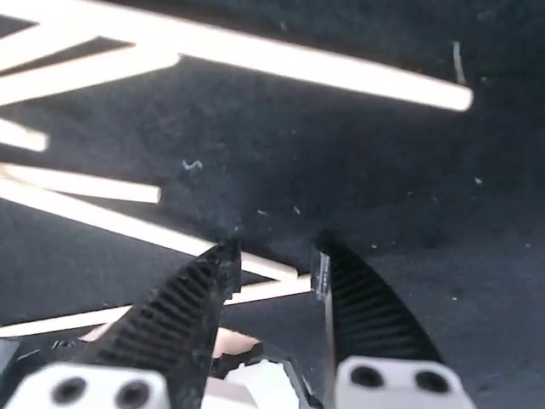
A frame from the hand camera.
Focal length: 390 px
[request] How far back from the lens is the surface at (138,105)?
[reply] 9.3 centimeters
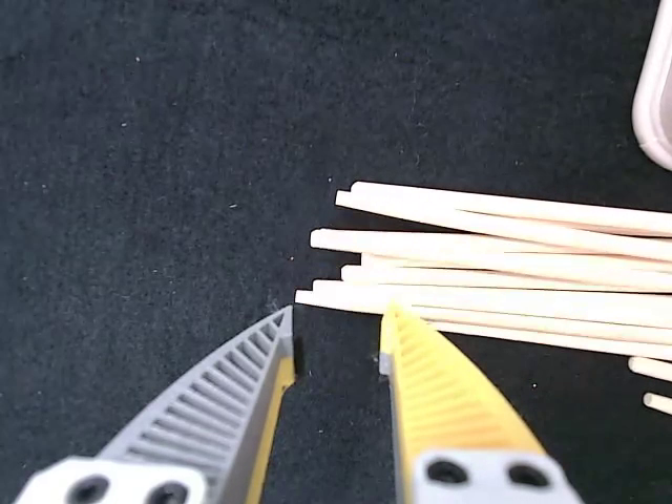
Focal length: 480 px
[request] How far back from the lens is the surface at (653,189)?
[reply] 15.0 centimeters
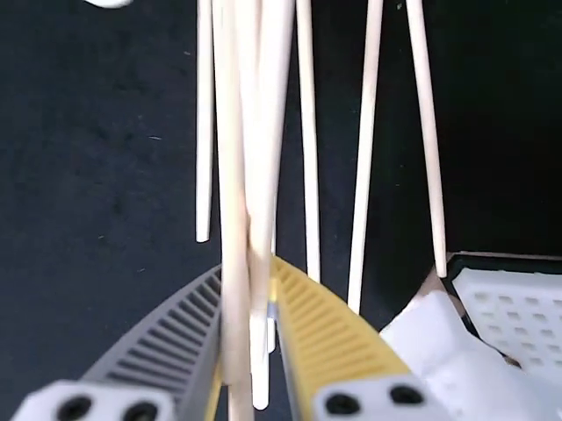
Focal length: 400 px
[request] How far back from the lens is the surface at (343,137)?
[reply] 18.8 centimeters
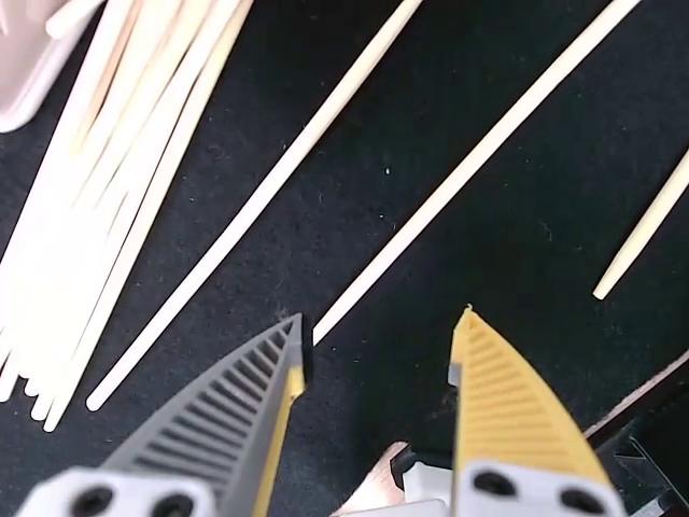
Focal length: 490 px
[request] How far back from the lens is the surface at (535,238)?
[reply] 17.1 centimeters
